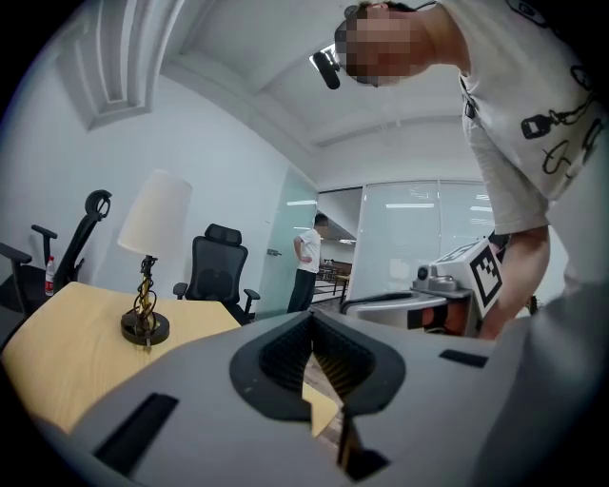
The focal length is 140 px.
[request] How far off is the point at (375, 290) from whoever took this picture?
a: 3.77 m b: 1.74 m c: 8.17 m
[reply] b
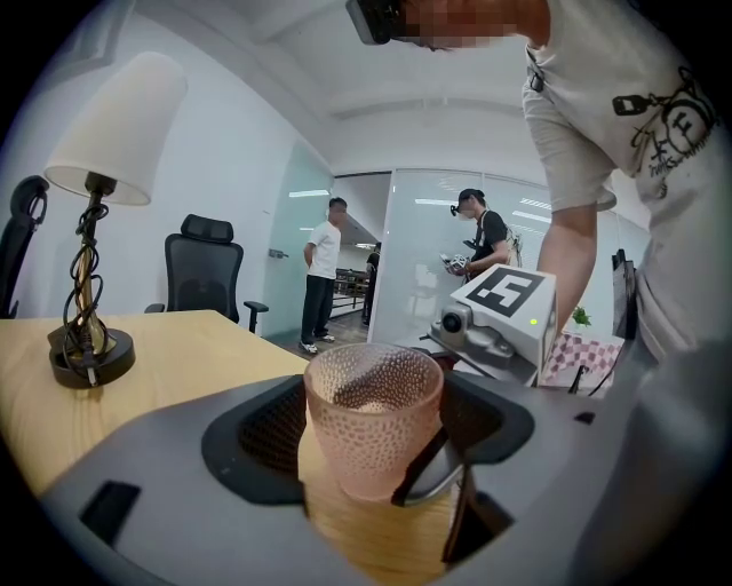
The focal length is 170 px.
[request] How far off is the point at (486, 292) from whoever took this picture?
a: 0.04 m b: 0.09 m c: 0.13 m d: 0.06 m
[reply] c
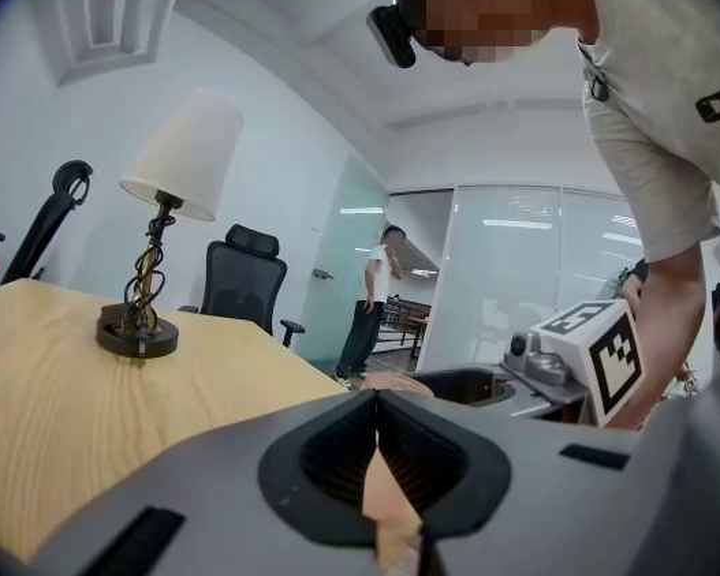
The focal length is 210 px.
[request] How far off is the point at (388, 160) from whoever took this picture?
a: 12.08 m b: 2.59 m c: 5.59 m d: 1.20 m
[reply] b
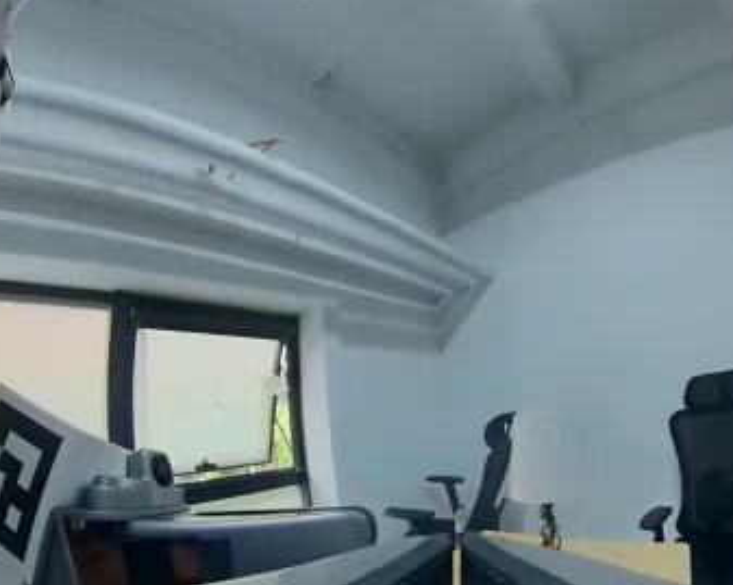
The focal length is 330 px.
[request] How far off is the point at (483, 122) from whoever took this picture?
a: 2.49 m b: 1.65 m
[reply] a
